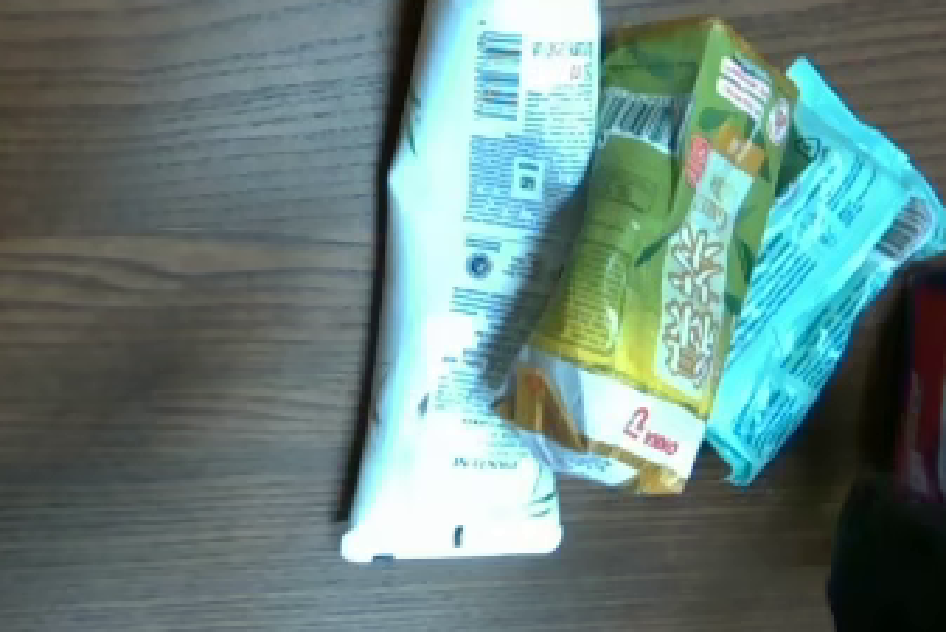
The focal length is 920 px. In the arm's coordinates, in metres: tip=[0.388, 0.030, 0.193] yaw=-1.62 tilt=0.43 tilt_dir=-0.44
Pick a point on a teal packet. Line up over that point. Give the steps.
Teal packet: at (857, 223)
Where the gripper would land: (228, 272)
Gap right in the picture ≈ 0.199 m
Gap up in the picture ≈ 0.018 m
Picture right, in the arm's axes = (cos(yaw), sin(yaw)) = (cos(-1.62), sin(-1.62)) = (-0.049, -0.999)
Picture up, in the arm's axes = (-sin(yaw), cos(yaw)) = (0.999, -0.049)
Move = gap right * picture right + gap up * picture up = 0.199 * (-0.049, -0.999) + 0.018 * (0.999, -0.049) = (0.008, -0.200) m
New position = tip + move = (0.388, 0.030) + (0.008, -0.200) = (0.396, -0.170) m
Length of the move = sqrt(0.008^2 + (-0.200)^2) = 0.200 m
Lined up to begin with (within 0.02 m)? 0.200 >= 0.02, so no
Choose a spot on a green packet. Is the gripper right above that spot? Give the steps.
Green packet: at (607, 394)
Where the gripper would land: (228, 272)
Gap right in the picture ≈ 0.095 m
Gap up in the picture ≈ -0.024 m
Picture right, in the arm's axes = (cos(yaw), sin(yaw)) = (cos(-1.62), sin(-1.62)) = (-0.049, -0.999)
Picture up, in the arm's axes = (-sin(yaw), cos(yaw)) = (0.999, -0.049)
Move = gap right * picture right + gap up * picture up = 0.095 * (-0.049, -0.999) + (-0.024) * (0.999, -0.049) = (-0.029, -0.094) m
New position = tip + move = (0.388, 0.030) + (-0.029, -0.094) = (0.359, -0.064) m
Length of the move = sqrt((-0.029)^2 + (-0.094)^2) = 0.098 m
Lined up (within 0.02 m)? 0.098 >= 0.02, so no
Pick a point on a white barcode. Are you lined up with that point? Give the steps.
White barcode: at (501, 46)
Where the gripper would land: (228, 272)
Gap right in the picture ≈ 0.074 m
Gap up in the picture ≈ 0.069 m
Picture right, in the arm's axes = (cos(yaw), sin(yaw)) = (cos(-1.62), sin(-1.62)) = (-0.049, -0.999)
Picture up, in the arm's axes = (-sin(yaw), cos(yaw)) = (0.999, -0.049)
Move = gap right * picture right + gap up * picture up = 0.074 * (-0.049, -0.999) + 0.069 * (0.999, -0.049) = (0.065, -0.077) m
New position = tip + move = (0.388, 0.030) + (0.065, -0.077) = (0.453, -0.047) m
Length of the move = sqrt(0.065^2 + (-0.077)^2) = 0.101 m
Lined up (within 0.02 m)? 0.101 >= 0.02, so no
